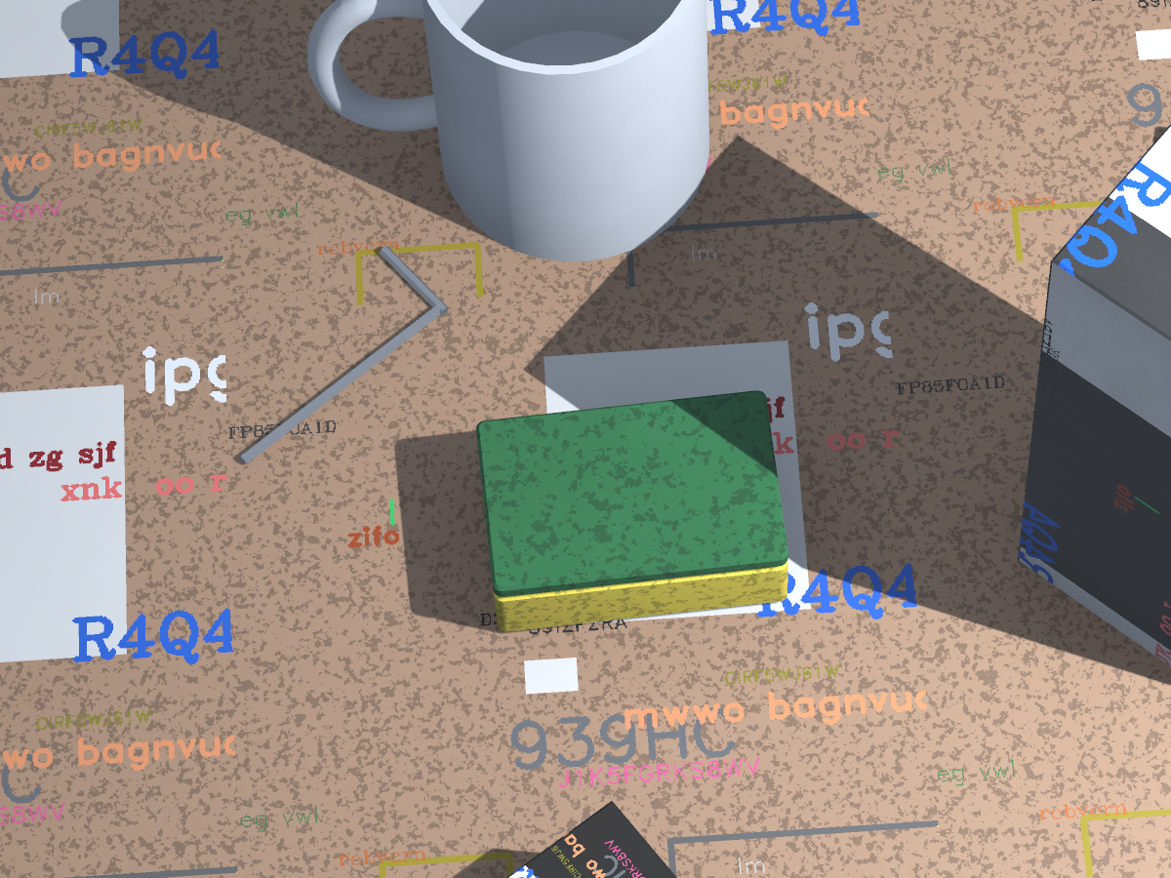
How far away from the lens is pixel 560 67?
1343 millimetres

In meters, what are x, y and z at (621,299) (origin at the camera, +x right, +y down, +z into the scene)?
(0.011, -0.043, 1.434)

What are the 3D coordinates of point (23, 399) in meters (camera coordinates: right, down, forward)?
(-0.172, -0.012, 1.426)

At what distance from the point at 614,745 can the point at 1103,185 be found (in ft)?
0.793

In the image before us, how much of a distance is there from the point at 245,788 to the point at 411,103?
222mm

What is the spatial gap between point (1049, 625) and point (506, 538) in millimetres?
164

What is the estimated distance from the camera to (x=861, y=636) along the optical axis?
138.0 cm

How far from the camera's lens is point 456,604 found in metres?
1.389

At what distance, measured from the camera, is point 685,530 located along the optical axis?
4.470 feet

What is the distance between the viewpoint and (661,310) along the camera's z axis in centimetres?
143.2

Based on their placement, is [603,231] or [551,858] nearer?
[551,858]

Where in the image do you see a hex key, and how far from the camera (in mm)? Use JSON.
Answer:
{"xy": [364, 365], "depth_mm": 1423}

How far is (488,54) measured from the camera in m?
1.346

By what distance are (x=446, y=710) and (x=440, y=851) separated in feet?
0.146

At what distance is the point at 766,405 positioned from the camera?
1.381 m

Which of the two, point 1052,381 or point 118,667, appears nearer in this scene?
point 1052,381

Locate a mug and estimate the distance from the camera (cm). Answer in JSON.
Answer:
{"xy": [548, 125], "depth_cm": 136.8}

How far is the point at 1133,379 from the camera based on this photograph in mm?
1244
